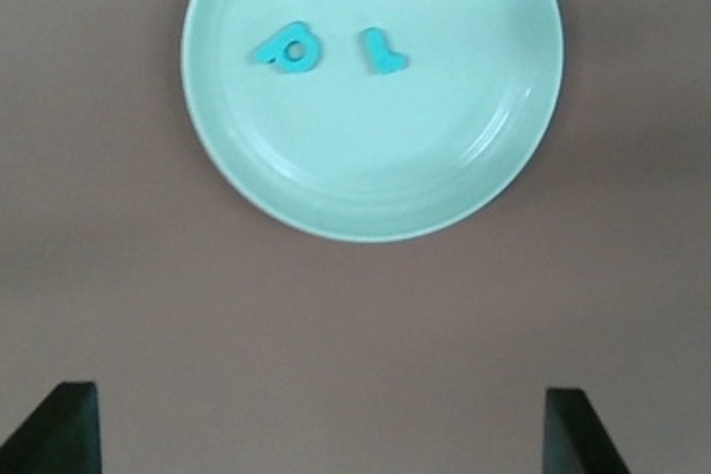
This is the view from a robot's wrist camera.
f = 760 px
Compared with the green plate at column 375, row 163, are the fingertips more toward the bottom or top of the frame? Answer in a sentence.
The fingertips are nearer the bottom of the frame than the green plate at column 375, row 163.
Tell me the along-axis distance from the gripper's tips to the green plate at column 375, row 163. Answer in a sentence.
The green plate at column 375, row 163 lies ahead of the gripper tips, along the gripper axis, by 271 mm.
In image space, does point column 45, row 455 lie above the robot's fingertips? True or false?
False.
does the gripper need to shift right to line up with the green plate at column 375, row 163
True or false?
True
